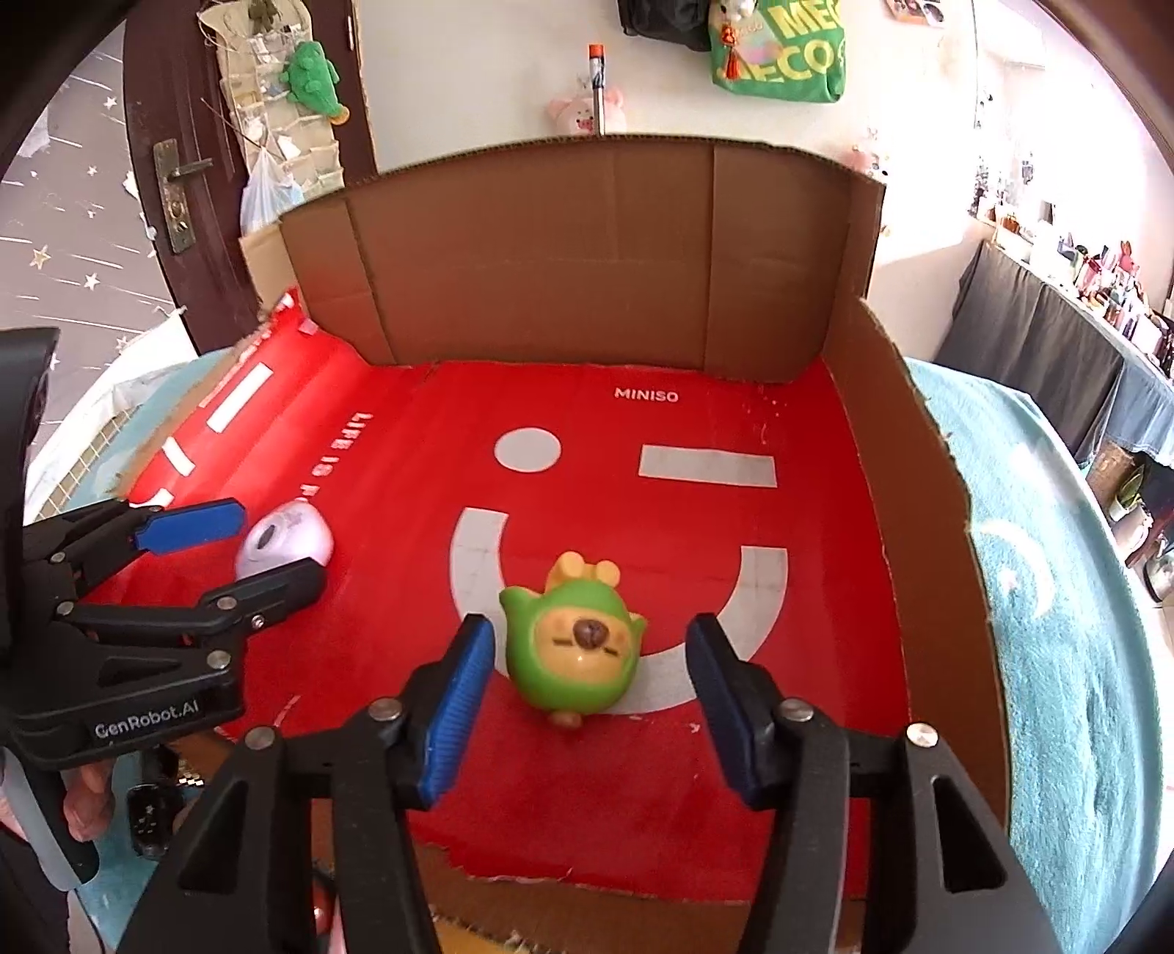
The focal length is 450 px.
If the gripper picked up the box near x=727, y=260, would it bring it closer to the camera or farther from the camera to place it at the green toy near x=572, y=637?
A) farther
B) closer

B

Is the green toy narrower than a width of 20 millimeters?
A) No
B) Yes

A

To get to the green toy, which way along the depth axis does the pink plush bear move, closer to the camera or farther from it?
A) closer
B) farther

A

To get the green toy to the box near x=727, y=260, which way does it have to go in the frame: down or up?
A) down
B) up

B

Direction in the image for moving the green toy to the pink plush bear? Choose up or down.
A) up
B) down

A

